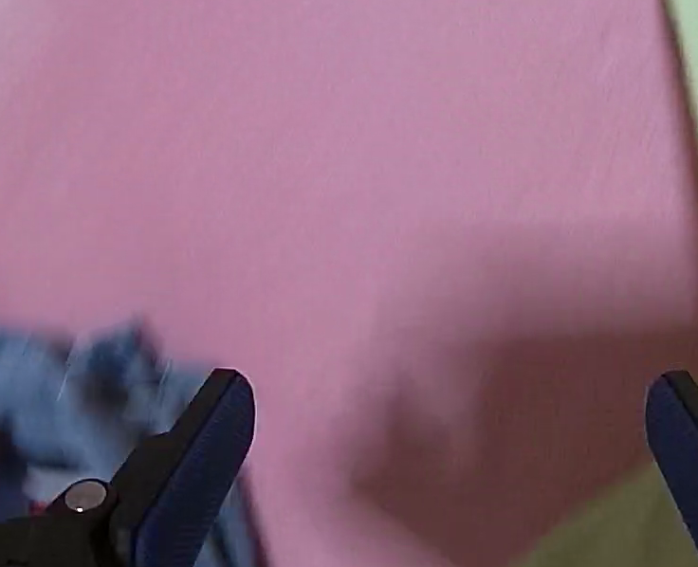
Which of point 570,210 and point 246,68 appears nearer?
point 570,210

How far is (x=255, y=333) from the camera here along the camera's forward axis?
0.630 feet

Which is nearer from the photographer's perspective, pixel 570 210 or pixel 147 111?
pixel 570 210

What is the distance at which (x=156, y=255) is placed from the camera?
0.708 ft

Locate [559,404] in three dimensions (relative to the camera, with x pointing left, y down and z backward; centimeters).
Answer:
(-5.5, 3.3, -14.7)

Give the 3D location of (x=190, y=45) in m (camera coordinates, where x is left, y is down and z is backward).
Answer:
(0.067, -0.094, -0.218)

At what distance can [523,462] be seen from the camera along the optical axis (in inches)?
5.93

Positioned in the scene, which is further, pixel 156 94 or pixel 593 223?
pixel 156 94

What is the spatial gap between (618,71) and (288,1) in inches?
4.73

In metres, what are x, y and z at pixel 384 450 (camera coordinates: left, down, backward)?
(-0.009, 0.049, -0.169)

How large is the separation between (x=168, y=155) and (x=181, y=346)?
0.072 metres

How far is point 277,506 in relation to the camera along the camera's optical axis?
0.185 m

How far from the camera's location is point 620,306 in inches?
5.53

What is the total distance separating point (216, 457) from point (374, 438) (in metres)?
0.081

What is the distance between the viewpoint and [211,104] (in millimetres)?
208

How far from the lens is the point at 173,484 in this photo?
82 millimetres

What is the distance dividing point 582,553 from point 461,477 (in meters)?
0.041

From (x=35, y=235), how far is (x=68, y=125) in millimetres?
55

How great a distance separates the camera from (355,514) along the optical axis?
0.564ft

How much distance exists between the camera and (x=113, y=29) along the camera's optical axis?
0.245m

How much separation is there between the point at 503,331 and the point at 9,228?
25.3cm
